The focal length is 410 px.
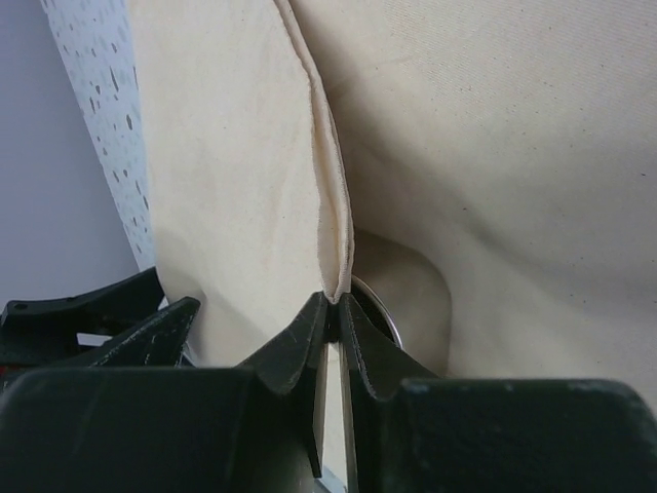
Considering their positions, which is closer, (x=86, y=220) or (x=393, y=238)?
(x=393, y=238)

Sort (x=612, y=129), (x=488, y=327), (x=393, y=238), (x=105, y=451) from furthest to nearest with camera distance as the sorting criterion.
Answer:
(x=393, y=238) → (x=488, y=327) → (x=612, y=129) → (x=105, y=451)

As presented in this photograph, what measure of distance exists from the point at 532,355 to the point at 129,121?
46.3 cm

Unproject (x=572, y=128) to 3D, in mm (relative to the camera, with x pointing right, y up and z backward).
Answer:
(74, 39, -125)

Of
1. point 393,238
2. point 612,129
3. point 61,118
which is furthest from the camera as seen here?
point 61,118

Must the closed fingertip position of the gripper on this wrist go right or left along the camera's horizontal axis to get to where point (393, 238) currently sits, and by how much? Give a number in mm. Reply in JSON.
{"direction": "right", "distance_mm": 30}

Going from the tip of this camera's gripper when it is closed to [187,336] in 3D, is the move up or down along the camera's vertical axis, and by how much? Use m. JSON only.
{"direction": "down", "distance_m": 0.046}

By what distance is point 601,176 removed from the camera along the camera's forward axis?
0.409 feet

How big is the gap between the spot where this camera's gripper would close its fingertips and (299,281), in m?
0.069

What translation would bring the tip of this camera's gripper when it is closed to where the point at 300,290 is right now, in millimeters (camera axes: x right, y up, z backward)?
(-18, -2, -67)

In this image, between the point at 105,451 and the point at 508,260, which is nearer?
the point at 105,451

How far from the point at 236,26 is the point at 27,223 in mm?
651

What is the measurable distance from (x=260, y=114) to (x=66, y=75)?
2.021 ft

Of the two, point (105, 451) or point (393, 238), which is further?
point (393, 238)

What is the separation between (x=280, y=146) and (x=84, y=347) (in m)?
0.243

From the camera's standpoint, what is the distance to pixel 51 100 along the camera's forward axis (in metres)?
0.639

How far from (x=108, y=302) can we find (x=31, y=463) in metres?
0.335

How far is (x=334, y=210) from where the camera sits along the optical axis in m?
0.171

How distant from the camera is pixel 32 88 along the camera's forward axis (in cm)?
62.0

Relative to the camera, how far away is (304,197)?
0.200 metres

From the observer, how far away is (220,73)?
0.235 meters

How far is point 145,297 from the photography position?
33.9 cm

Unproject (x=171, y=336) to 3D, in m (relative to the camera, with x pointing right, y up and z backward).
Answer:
(-0.121, -0.061, -0.294)

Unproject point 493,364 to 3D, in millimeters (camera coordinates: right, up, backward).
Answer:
(73, -52, -187)

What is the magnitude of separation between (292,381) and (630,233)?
11.7 cm

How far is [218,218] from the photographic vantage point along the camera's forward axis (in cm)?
26.2

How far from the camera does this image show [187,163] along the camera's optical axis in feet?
0.906
